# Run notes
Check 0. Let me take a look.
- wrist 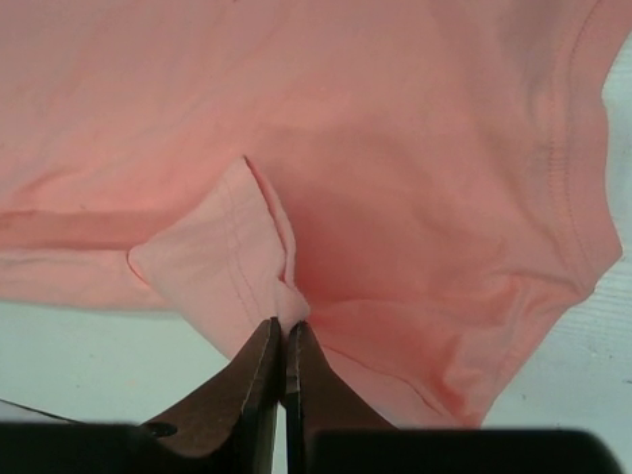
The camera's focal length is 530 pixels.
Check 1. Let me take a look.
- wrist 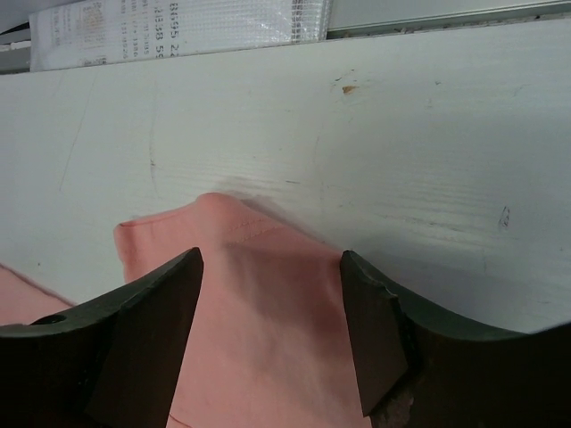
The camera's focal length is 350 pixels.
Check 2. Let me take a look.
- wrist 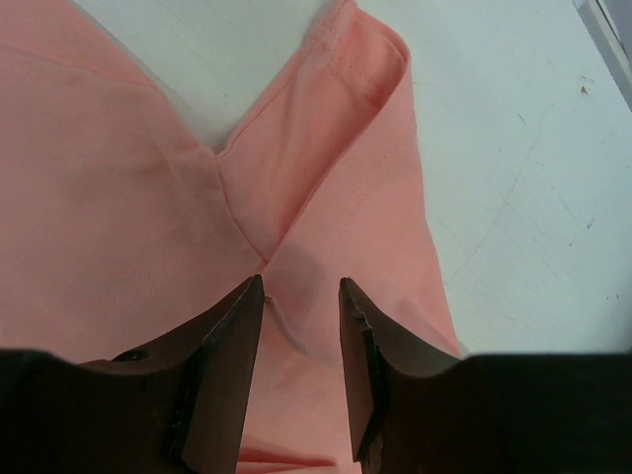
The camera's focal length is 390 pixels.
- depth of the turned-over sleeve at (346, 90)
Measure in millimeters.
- I'd estimate 171 mm.
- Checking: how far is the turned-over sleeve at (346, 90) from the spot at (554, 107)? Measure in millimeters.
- It's about 130 mm.
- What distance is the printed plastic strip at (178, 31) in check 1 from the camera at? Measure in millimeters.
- It's 229 mm away.
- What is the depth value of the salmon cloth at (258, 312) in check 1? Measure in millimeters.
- Maybe 177 mm.
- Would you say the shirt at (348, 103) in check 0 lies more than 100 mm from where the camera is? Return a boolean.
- True
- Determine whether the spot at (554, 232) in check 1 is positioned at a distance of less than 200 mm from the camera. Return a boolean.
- True
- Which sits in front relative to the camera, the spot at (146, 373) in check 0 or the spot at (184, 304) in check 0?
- The nearer one is the spot at (184, 304) in check 0.
